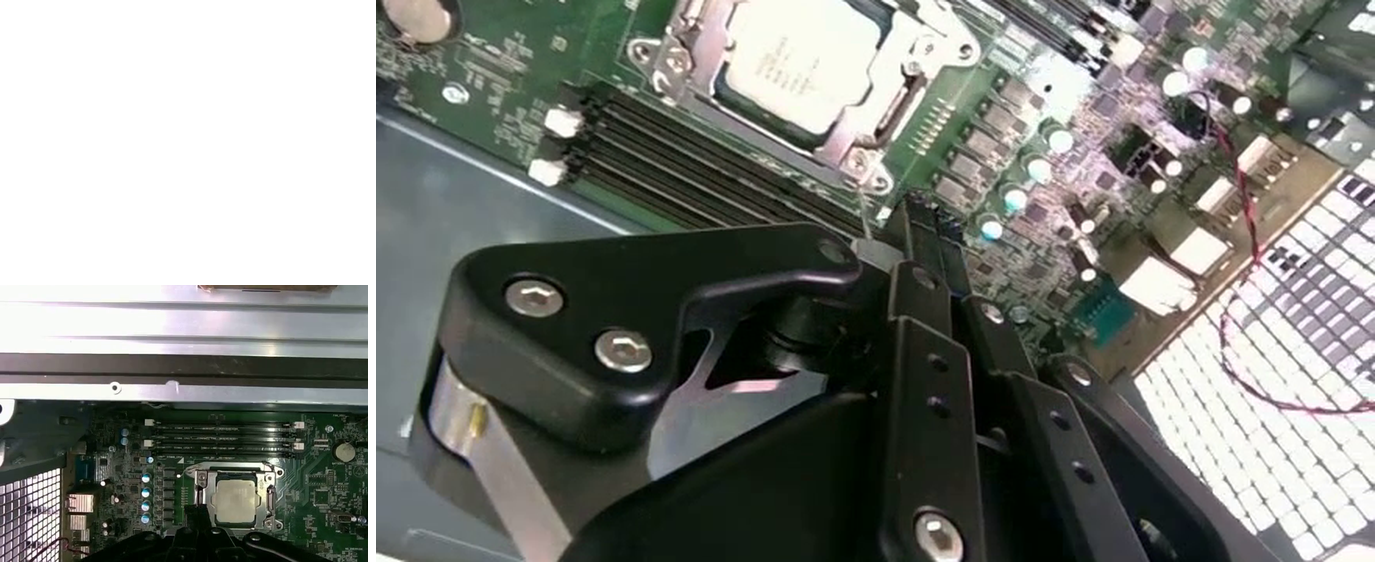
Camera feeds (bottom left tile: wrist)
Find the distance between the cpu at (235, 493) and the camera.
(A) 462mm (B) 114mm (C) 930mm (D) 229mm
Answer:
D
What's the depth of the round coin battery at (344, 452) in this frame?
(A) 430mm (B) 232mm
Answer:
B
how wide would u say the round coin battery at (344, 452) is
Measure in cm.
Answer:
2.2cm
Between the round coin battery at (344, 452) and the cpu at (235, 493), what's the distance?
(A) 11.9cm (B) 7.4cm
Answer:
A
